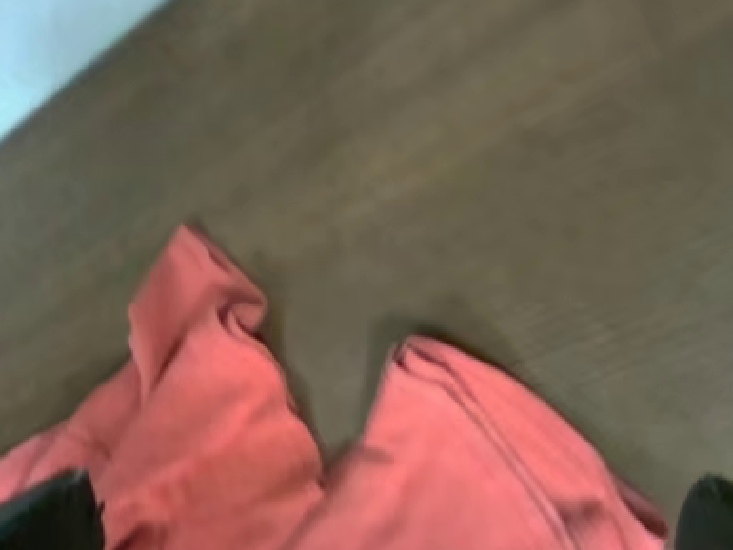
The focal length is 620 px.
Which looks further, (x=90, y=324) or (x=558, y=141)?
(x=90, y=324)

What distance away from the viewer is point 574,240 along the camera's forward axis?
0.251 meters

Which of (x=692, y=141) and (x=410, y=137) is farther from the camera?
(x=410, y=137)

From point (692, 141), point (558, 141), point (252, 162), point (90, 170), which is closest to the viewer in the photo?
point (692, 141)

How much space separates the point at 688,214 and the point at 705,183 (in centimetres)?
1.3

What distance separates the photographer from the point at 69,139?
14.45 inches

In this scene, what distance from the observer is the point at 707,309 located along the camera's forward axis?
0.232 m

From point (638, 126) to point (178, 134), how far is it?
0.749 ft

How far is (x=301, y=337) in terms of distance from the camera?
311 millimetres

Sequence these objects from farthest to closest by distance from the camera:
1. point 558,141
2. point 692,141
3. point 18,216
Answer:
point 18,216, point 558,141, point 692,141

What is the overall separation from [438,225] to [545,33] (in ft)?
0.297

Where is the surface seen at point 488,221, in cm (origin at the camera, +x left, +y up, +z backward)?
(-5.3, 2.3, -26.5)

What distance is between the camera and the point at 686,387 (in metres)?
0.237

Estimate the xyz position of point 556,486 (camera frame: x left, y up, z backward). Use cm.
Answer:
(-8.1, -8.9, -25.6)

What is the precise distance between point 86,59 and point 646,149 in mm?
299

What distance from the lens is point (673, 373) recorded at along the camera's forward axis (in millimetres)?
239

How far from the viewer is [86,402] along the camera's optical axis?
0.376 metres

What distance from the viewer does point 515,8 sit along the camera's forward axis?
0.253m

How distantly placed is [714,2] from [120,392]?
347 millimetres

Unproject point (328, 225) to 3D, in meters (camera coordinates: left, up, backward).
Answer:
(0.018, 0.024, -0.299)

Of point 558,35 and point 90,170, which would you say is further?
point 90,170

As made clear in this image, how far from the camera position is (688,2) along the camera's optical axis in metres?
0.226

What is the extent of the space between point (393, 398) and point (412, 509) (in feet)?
0.178
